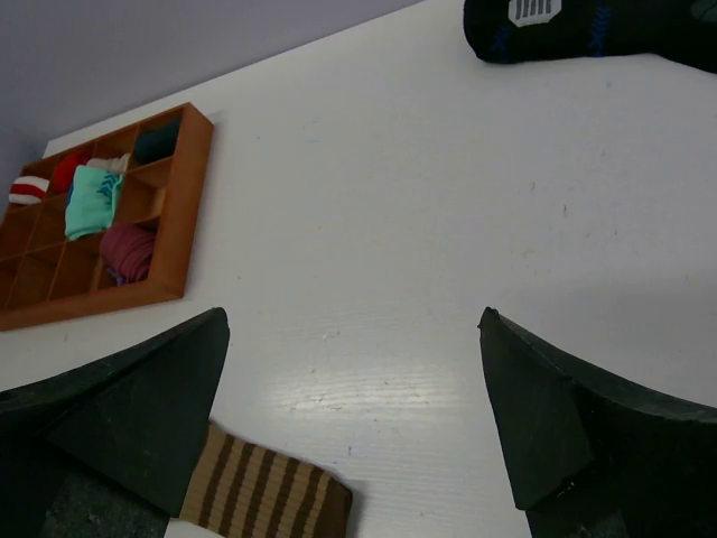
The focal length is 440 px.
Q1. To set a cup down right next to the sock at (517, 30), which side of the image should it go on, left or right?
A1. right

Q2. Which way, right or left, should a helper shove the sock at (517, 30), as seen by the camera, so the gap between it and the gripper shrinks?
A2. left

